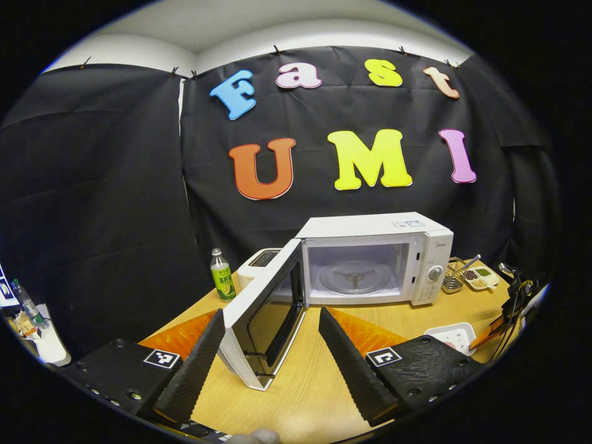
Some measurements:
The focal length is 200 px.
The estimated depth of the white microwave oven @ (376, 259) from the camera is 638 millimetres.
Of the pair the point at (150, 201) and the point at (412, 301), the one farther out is the point at (150, 201).
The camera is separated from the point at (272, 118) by 773 millimetres.
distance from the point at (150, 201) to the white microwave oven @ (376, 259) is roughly 932 millimetres
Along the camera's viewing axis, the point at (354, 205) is 792 millimetres out.
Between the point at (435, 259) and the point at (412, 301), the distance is 153 millimetres.
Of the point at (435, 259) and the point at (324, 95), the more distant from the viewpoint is the point at (324, 95).
